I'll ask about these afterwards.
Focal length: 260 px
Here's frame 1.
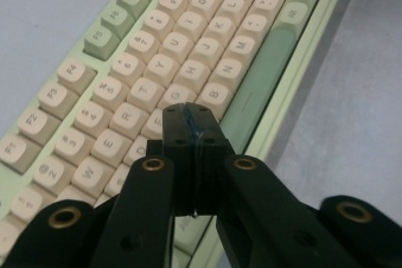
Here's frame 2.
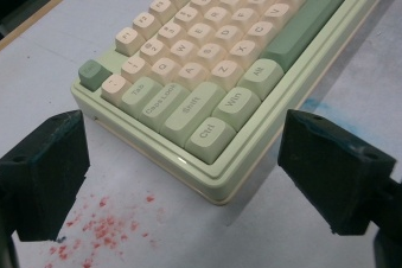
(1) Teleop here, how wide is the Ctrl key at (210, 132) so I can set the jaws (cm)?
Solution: I'd estimate 2.2 cm.
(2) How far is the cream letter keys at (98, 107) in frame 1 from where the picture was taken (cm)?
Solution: I'd say 14.6 cm.
